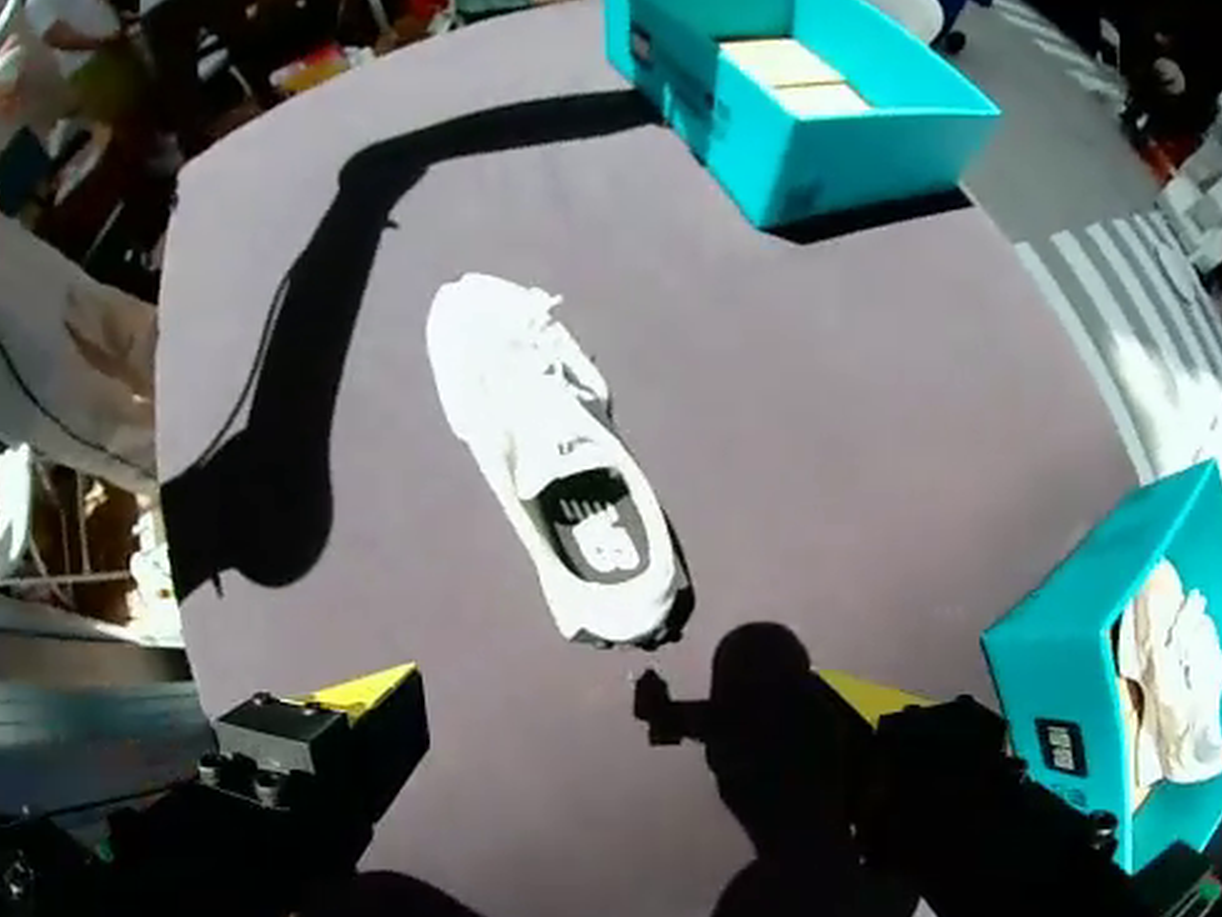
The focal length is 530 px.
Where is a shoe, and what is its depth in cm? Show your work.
Pixel: (543, 458)
Edges: (495, 495), (616, 430)
Size in pixels = sqrt((616 - 495)^2 + (495 - 430)^2) = 137 px
Real size ≈ 7.8 cm
Depth = focal length * real size / size in pixels = 530 * 7.8 / 137 = 30.2 cm
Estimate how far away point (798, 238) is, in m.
0.44
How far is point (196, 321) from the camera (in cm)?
43.1
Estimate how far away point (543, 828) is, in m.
0.32
